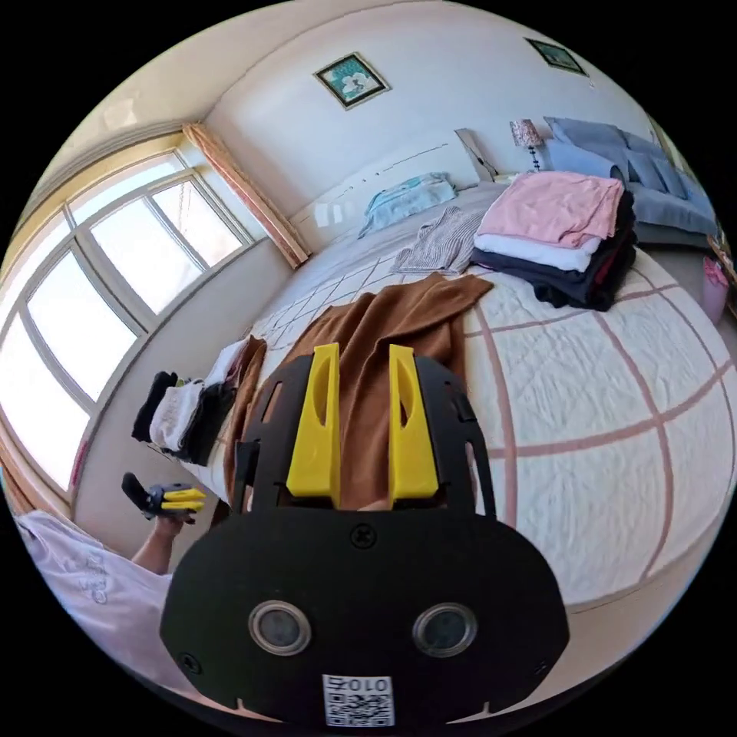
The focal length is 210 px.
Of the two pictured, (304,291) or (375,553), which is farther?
(304,291)

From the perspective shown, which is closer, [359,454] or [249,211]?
[359,454]

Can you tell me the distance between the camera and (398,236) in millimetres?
1018

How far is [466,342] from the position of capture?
0.331 m

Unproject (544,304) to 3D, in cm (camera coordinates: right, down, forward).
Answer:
(30.5, -12.5, 28.9)

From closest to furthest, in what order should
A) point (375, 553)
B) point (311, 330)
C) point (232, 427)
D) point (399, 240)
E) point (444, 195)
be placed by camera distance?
point (375, 553) < point (232, 427) < point (311, 330) < point (399, 240) < point (444, 195)

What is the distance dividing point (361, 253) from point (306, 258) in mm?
1208

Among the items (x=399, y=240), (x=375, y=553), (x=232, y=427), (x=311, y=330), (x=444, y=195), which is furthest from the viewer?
(x=444, y=195)

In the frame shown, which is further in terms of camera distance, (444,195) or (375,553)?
(444,195)

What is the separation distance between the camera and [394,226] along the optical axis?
128.3cm

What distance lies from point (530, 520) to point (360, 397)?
0.969ft

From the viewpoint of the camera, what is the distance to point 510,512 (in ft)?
0.532

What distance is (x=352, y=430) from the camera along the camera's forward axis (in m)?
0.327

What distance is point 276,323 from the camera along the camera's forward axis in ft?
3.546

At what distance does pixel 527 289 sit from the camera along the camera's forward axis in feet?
1.080

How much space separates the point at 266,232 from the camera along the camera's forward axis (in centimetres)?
176.9

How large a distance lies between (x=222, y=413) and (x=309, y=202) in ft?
7.474

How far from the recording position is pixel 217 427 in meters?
0.653

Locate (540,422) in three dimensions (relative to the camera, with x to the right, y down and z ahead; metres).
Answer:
(0.192, 0.052, 0.194)

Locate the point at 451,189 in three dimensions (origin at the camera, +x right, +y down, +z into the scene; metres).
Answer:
(0.593, -1.359, 1.148)

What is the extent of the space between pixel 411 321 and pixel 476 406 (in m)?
0.236

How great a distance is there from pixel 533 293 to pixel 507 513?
369 millimetres

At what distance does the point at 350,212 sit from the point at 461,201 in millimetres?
1283
